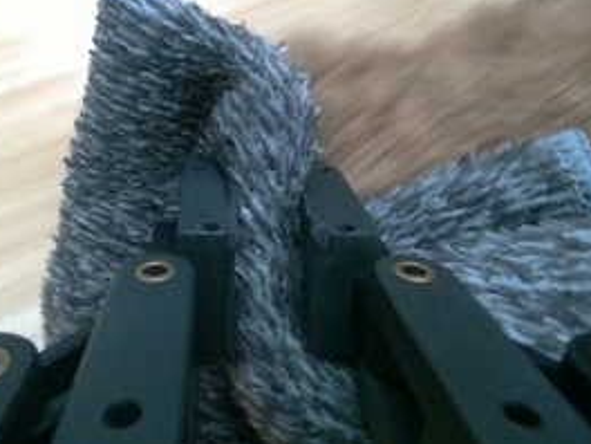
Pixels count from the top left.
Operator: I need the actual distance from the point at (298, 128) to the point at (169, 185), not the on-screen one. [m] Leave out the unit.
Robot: 0.042
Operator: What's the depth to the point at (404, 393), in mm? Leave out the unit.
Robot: 75
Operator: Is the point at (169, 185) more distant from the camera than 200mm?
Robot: No
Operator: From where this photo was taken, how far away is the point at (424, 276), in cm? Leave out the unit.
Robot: 8.0
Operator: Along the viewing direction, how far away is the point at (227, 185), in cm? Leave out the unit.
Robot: 10.0
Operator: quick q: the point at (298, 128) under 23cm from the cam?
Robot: Yes
